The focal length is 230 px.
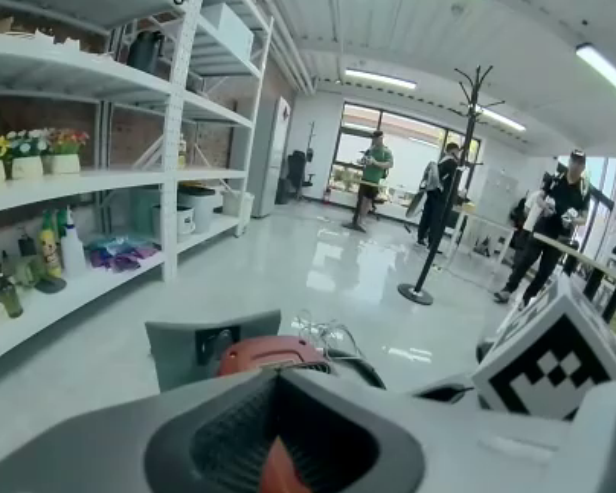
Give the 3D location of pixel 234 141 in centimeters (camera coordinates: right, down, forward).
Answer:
(-88.2, -131.6, 262.6)

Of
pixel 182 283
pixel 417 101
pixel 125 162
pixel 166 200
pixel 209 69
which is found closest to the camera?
pixel 166 200

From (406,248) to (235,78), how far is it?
3093 mm

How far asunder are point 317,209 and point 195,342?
4332 millimetres

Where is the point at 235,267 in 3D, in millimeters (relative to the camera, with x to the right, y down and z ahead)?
(-482, 140, 1472)

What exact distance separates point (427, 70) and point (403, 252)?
2.815m

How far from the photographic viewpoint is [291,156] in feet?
16.657

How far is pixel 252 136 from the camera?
5.848 feet

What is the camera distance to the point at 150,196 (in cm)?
113.8

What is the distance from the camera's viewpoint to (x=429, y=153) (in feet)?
16.146

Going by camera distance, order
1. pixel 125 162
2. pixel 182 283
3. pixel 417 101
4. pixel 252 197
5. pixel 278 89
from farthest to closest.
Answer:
1. pixel 417 101
2. pixel 278 89
3. pixel 252 197
4. pixel 125 162
5. pixel 182 283

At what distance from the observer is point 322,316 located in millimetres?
1170

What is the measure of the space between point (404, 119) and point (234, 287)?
214.83 inches

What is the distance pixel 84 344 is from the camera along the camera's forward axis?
1.864ft

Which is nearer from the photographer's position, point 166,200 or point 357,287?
point 166,200

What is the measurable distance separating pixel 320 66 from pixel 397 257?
403.6 centimetres

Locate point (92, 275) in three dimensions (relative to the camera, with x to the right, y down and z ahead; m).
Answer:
(-0.887, 0.106, 0.705)

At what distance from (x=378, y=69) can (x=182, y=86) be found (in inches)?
160.35

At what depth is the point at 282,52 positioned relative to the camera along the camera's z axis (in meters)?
2.985

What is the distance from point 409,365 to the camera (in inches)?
36.71

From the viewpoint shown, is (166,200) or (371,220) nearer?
(166,200)

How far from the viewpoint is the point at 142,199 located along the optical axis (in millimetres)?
1139

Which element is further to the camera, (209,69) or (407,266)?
(407,266)
